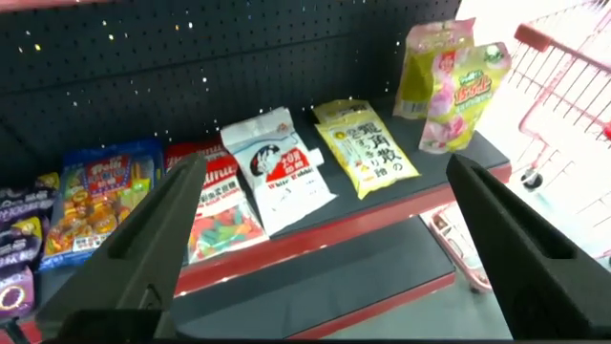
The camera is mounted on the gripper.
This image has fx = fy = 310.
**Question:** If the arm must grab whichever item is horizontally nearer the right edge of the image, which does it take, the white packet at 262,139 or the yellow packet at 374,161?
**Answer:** the yellow packet

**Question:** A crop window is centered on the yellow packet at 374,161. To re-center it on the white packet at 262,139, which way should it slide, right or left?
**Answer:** left

